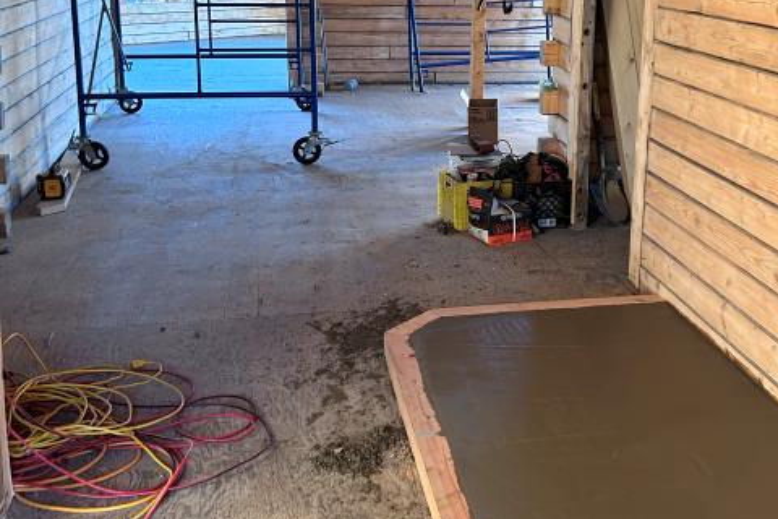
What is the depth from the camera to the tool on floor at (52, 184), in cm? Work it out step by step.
Edge pixels: (58, 160), (58, 202)
True span across the view ≈ 25.7 cm
Span in the image = 202 − 160 = 42 px
Focal length ≈ 910 px
Depth = focal length × true span / span in the image = 910 × 25.7 / 42 = 556.8 cm
